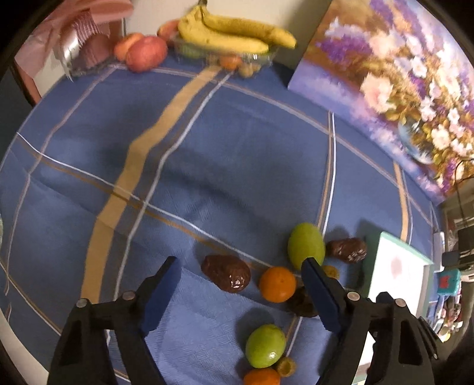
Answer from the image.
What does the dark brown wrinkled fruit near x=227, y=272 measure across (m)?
My estimate is 0.041 meters.
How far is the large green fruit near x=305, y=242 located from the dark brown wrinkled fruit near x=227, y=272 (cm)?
That's roughly 7.6 centimeters.
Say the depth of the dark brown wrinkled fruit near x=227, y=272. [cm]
It's 14.3 centimeters away.
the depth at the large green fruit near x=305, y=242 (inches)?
Roughly 6.3 inches from the viewpoint.
